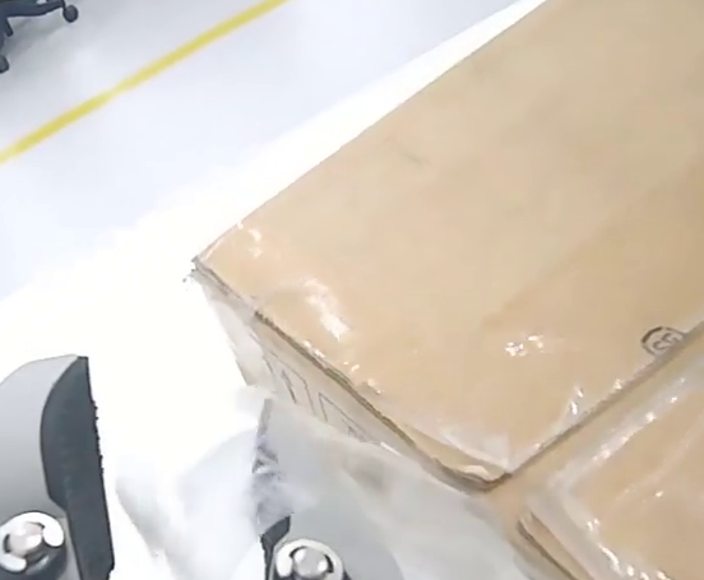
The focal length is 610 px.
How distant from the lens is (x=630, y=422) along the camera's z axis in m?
0.14

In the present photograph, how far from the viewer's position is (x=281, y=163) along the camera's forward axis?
518mm

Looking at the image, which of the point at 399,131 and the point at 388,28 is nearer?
the point at 399,131

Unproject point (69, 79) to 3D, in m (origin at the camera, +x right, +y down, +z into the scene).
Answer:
(-1.063, -0.828, 2.322)

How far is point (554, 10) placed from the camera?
25.9cm

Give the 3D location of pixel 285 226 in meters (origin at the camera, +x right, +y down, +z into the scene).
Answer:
(-0.021, -0.020, 0.201)

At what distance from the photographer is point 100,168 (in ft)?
5.95

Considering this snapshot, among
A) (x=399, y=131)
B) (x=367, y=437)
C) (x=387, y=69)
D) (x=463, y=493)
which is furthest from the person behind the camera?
(x=387, y=69)

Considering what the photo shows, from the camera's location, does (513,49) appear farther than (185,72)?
No

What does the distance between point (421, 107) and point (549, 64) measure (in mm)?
42

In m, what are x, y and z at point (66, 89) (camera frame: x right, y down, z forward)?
(-1.049, -0.773, 2.265)

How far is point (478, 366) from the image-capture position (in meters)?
0.16

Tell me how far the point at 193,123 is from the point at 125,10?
3.778ft

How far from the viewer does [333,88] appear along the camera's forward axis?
184.5 cm

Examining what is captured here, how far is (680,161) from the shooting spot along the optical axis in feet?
0.65

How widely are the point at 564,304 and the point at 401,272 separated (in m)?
0.04

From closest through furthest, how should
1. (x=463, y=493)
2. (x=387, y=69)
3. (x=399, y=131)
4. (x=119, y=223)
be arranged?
(x=463, y=493) < (x=399, y=131) < (x=119, y=223) < (x=387, y=69)

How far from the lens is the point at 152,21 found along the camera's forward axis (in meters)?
2.52

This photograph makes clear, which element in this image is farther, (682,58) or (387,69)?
(387,69)

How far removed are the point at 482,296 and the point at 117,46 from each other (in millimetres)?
2610

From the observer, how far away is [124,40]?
2.45m

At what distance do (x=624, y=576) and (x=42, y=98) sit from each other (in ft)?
8.49

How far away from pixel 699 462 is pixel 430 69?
485 mm
